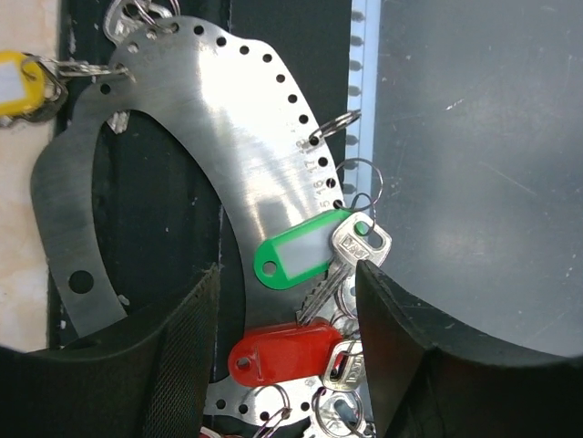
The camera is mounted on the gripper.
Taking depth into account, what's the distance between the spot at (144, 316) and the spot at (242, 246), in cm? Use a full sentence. distance from the spot at (144, 316) to the spot at (242, 246) is roughly 7.4 centimetres
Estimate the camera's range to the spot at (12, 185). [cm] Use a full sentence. From the lens, the spot at (12, 185) is about 14.8 centimetres away.
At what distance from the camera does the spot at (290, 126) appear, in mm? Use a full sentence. From where the picture was taken, the spot at (290, 126) is about 165 millimetres away.
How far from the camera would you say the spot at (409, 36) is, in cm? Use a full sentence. Relative to the camera, the spot at (409, 36) sits at a depth of 18.1 centimetres.
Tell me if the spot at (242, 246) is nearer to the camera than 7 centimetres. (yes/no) No
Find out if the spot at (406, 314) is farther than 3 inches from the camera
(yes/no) Yes
